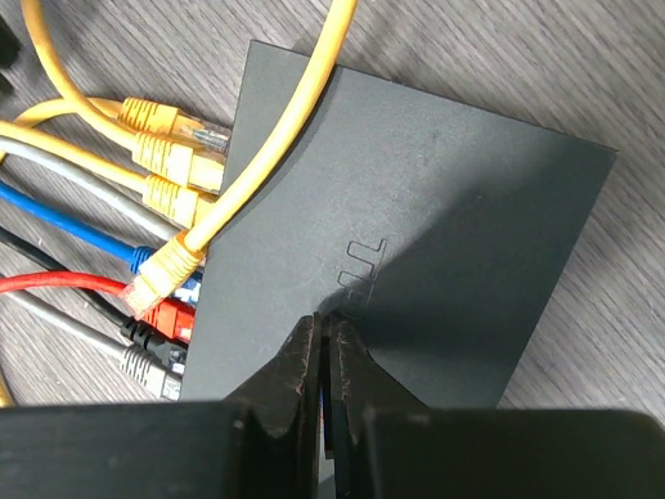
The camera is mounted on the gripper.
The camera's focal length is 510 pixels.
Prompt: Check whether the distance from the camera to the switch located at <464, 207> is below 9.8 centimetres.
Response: no

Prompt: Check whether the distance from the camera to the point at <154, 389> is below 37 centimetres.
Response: yes

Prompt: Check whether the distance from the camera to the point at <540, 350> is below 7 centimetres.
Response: no

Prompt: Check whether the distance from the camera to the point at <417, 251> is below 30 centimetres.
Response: yes

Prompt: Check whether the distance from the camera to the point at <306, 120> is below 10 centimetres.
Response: no

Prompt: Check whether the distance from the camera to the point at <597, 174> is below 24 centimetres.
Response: yes

